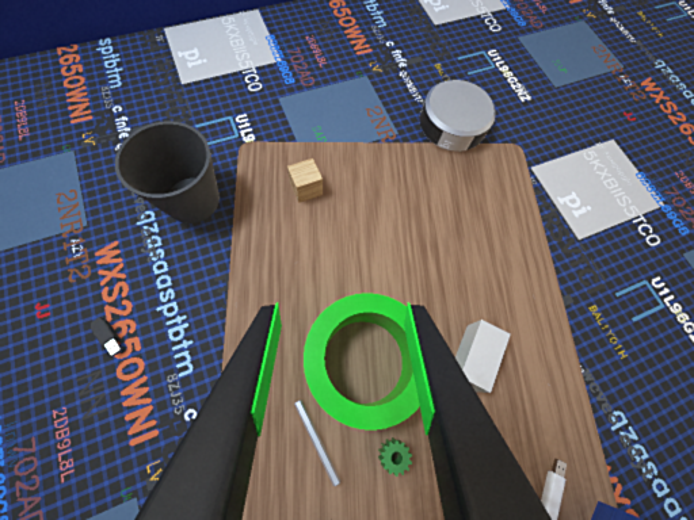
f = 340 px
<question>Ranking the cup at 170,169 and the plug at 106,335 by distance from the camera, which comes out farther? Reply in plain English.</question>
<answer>The cup, I'd say.</answer>
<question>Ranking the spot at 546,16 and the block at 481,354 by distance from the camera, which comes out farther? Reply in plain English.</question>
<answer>The spot at 546,16, I'd say.</answer>
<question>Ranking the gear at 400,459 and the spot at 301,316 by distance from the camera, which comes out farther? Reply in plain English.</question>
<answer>The spot at 301,316, I'd say.</answer>
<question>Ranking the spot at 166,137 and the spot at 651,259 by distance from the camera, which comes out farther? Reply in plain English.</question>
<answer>The spot at 651,259, I'd say.</answer>
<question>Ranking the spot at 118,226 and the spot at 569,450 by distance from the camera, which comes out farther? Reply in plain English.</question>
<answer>The spot at 118,226, I'd say.</answer>
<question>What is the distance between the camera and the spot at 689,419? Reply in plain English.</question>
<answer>Roughly 13.2in from the viewpoint.</answer>
